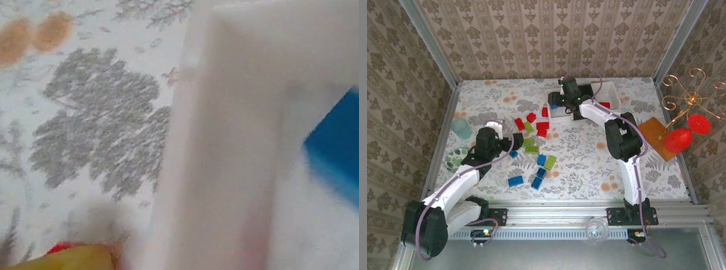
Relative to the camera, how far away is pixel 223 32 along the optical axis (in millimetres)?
178

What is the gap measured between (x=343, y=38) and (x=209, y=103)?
0.06 metres

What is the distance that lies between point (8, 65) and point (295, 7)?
0.26 m

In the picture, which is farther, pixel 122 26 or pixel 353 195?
pixel 122 26

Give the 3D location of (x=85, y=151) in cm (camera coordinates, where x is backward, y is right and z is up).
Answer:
(-29.9, -5.4, -0.9)

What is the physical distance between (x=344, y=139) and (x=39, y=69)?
230mm

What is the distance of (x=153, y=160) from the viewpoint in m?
0.27

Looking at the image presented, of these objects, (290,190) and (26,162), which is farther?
(26,162)

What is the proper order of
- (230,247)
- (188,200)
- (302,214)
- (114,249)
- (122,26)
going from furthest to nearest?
(122,26) → (114,249) → (302,214) → (230,247) → (188,200)

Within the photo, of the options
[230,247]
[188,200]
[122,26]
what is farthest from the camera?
[122,26]

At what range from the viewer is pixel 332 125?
0.604ft

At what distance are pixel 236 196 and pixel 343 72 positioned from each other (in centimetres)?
7.3

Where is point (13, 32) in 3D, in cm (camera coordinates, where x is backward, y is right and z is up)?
(-37.2, -12.2, 7.6)

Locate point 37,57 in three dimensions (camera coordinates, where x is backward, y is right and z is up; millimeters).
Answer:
(-348, -97, 54)

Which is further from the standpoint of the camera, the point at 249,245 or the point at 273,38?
the point at 249,245

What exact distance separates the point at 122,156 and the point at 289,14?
14.6 centimetres

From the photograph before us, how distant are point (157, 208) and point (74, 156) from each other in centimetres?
14.7

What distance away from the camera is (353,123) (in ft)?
0.59

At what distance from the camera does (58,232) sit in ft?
0.96

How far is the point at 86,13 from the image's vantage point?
33.6 cm

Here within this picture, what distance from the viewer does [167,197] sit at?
16.5cm

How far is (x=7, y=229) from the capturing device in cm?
31.5

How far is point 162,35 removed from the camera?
0.29m
